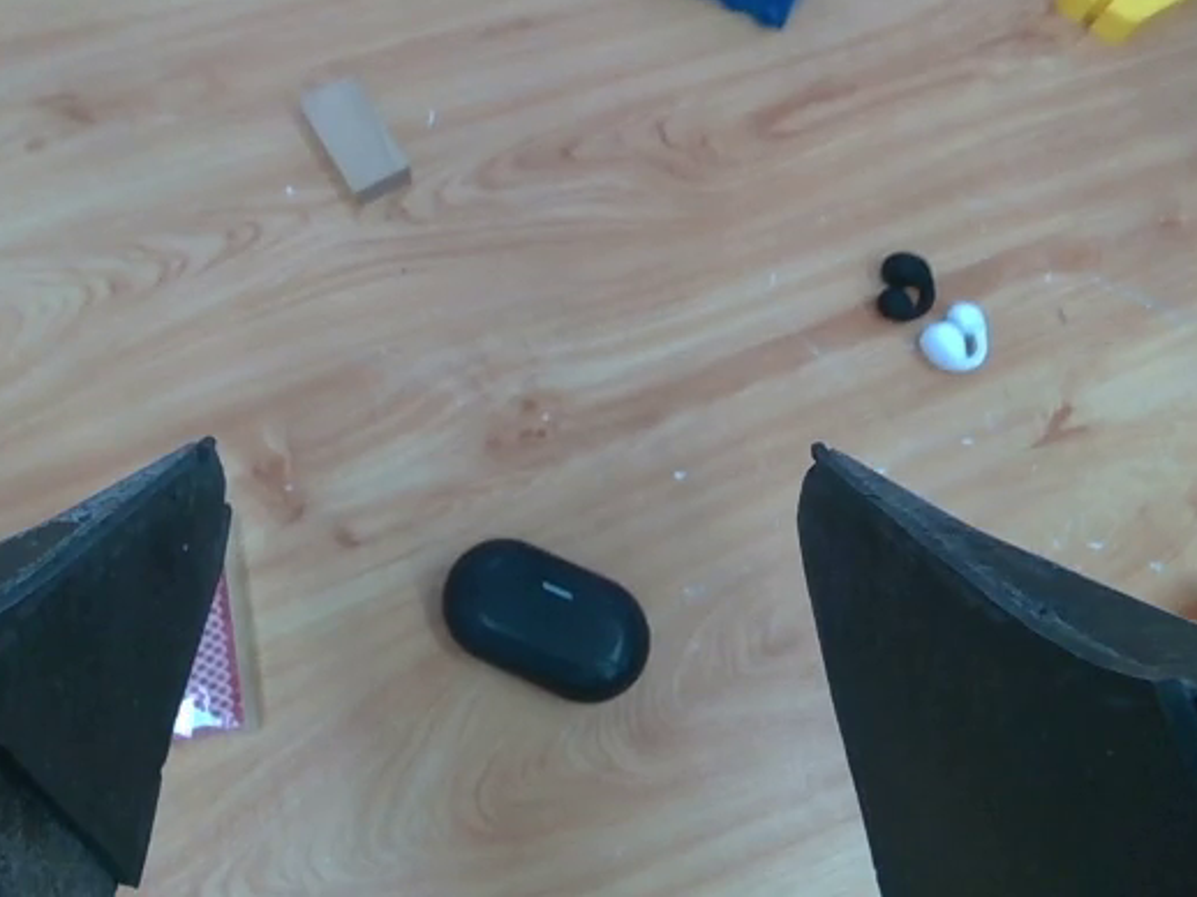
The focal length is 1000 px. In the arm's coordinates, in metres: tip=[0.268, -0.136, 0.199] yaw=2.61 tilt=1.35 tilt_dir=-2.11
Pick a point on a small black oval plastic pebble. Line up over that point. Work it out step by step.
Small black oval plastic pebble: at (546, 618)
Going straight down, the gripper lands at: (492, 658)
Error right in the image: about 0.017 m
Error up in the image: about 0.011 m
Image right, in the arm's axes = (cos(yaw), sin(yaw)) = (cos(2.61), sin(2.61)) = (-0.862, 0.507)
Image up, in the arm's axes = (-sin(yaw), cos(yaw)) = (-0.507, -0.862)
Move = error right * image right + error up * image up = 0.017 * (-0.862, 0.507) + 0.011 * (-0.507, -0.862) = (-0.020, -0.001) m
Goal = tip + move = (0.268, -0.136) + (-0.020, -0.001) = (0.248, -0.137) m
Length of the move = sqrt((-0.020)^2 + (-0.001)^2) = 0.02002 m
Lined up already (within 0.02 m)? 0.02002 >= 0.02, so no
